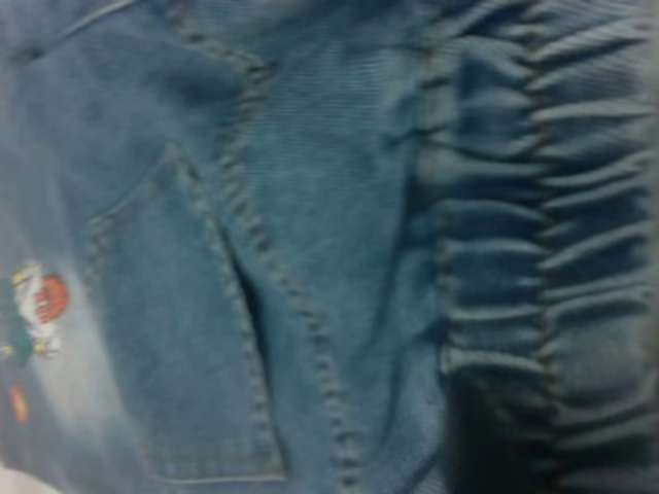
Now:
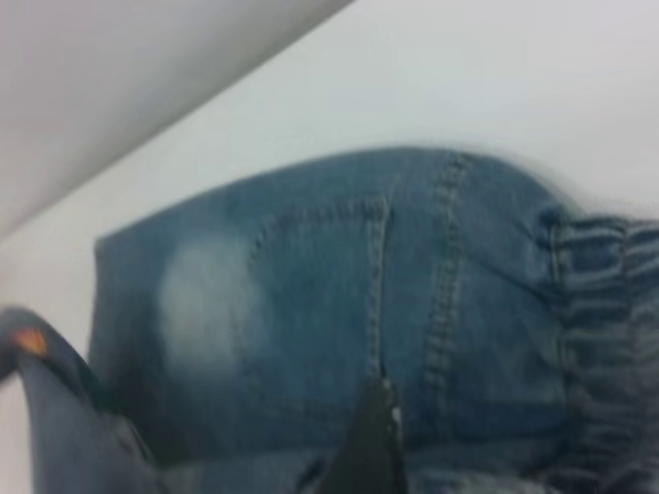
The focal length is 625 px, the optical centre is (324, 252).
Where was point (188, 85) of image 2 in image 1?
out of view
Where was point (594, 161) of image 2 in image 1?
out of view
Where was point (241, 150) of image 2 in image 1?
out of view
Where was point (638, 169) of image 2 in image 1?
out of view
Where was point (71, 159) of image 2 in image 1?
out of view
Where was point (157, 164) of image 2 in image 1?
out of view
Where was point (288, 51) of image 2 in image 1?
out of view
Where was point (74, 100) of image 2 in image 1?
out of view
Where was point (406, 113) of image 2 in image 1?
out of view
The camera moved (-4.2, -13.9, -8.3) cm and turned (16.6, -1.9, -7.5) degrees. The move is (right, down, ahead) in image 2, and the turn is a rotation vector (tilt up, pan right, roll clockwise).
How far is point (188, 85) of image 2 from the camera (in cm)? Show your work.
Match in image 1: out of view, so can't triangulate
Estimated depth ≈ 53.4 cm
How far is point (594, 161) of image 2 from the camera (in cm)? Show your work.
Match in image 1: out of view, so can't triangulate
Estimated depth ≈ 23.3 cm
